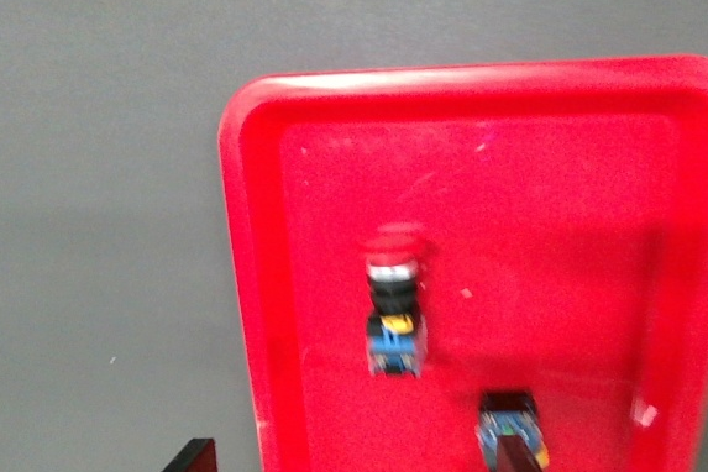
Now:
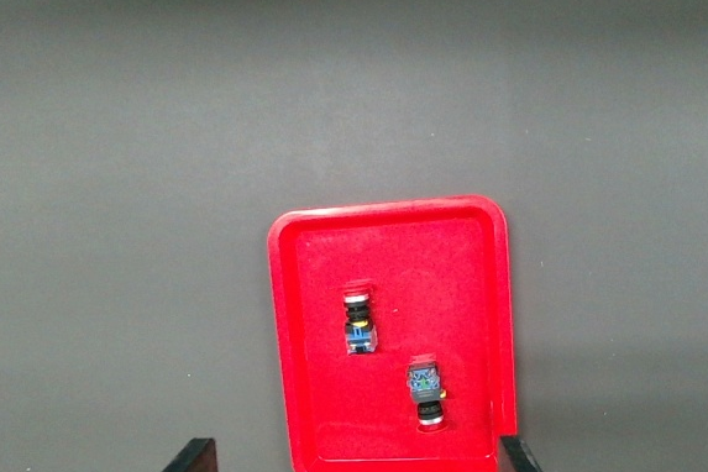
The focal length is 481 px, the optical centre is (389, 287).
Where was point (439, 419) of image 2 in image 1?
out of view
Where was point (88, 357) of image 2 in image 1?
out of view
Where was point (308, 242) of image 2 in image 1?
[303, 148]
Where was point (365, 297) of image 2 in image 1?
[410, 268]
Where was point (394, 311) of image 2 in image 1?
[466, 295]
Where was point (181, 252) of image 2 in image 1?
[75, 154]
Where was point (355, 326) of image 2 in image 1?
[386, 327]
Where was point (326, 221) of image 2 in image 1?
[340, 104]
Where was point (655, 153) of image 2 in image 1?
out of view
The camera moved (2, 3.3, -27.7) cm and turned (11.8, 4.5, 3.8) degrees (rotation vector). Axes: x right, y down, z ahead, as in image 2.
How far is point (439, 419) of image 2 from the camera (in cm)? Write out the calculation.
Same point in image 1: out of view, so can't triangulate
Depth ≈ 54.5 cm
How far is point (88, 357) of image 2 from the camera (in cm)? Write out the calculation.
Same point in image 1: out of view, so can't triangulate
Depth ≈ 61.5 cm
